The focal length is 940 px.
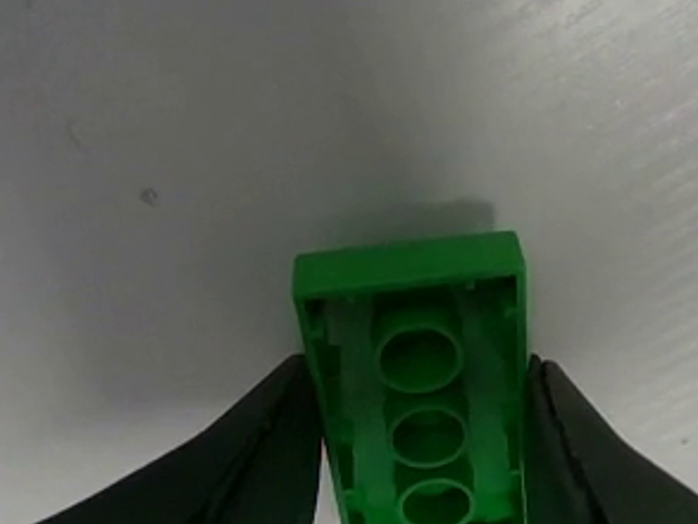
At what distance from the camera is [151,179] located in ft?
0.431

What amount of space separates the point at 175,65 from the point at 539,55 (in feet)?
0.155

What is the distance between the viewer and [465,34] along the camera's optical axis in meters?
0.120

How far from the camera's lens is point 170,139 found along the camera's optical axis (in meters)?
0.128

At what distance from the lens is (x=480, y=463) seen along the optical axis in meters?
0.150

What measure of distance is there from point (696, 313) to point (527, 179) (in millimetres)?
40

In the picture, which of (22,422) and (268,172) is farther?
(22,422)

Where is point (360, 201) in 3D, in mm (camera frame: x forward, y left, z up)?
(134, -2, 9)

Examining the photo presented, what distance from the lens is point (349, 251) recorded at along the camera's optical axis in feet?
0.442

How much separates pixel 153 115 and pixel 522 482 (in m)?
0.081

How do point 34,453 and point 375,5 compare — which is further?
point 34,453

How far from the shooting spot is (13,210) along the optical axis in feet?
0.438

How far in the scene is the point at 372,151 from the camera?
0.129 meters

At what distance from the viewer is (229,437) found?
0.107 meters

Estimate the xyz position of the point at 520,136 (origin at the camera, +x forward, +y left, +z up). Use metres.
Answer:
(0.128, -0.024, 0.017)

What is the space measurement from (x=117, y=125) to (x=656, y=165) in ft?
0.245

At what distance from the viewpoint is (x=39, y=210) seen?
134mm

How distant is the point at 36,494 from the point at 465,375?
7.7 cm

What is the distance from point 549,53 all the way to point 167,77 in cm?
5.0

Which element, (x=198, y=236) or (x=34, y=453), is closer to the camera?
(x=198, y=236)

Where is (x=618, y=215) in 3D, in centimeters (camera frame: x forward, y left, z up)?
(13.6, -4.0, 0.7)
